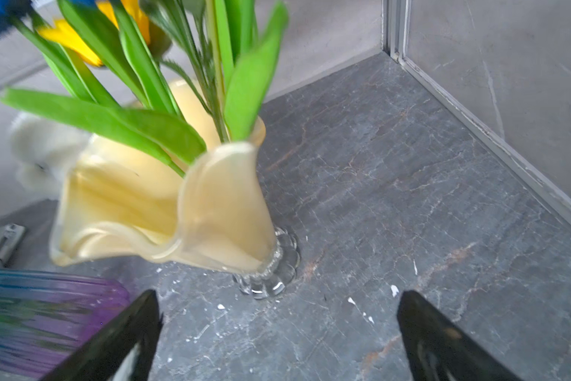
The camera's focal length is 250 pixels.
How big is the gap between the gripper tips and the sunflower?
The sunflower is 18.8 cm away.
